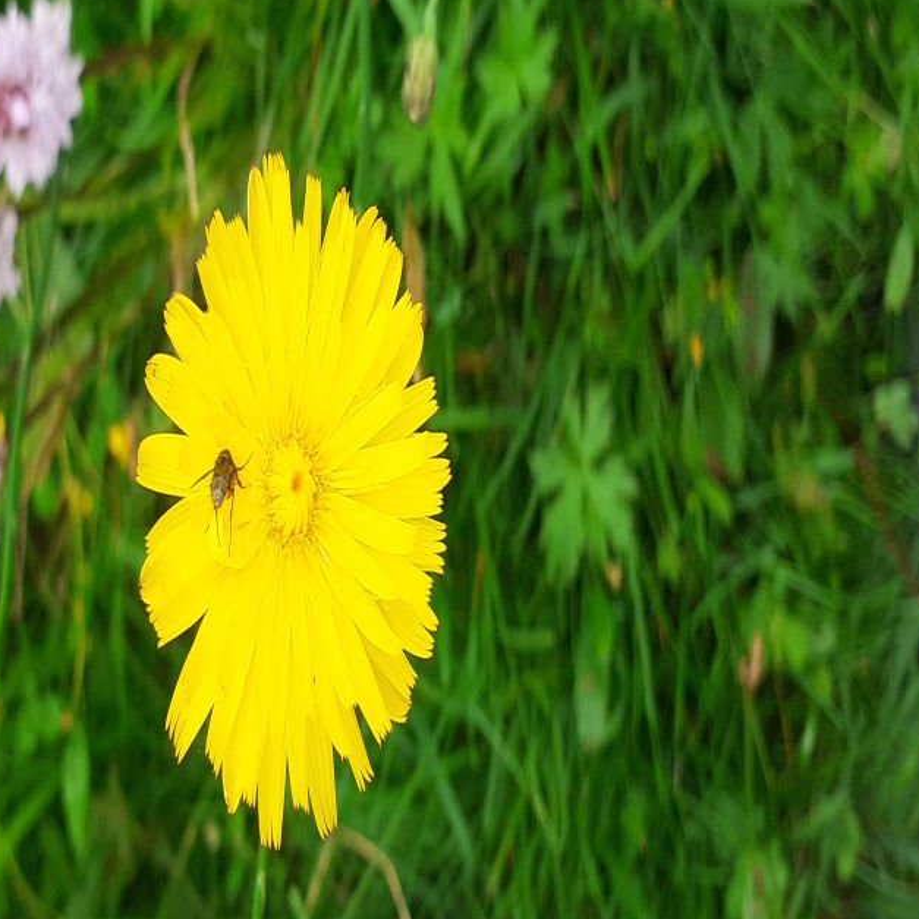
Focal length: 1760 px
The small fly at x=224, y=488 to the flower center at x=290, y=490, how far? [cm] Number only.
0.4
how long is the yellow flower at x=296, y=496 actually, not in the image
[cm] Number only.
4.2
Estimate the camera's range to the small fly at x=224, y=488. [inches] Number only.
4.3
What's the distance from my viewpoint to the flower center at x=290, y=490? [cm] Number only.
10.7
